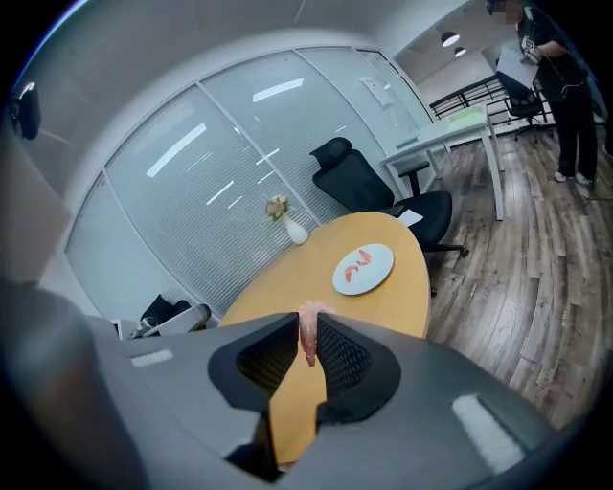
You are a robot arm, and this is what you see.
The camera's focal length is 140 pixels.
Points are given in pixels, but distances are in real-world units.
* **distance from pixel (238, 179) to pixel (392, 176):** 1.459 meters
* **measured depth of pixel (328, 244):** 0.593 meters
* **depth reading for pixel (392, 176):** 1.322 meters
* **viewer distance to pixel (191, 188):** 0.832 meters
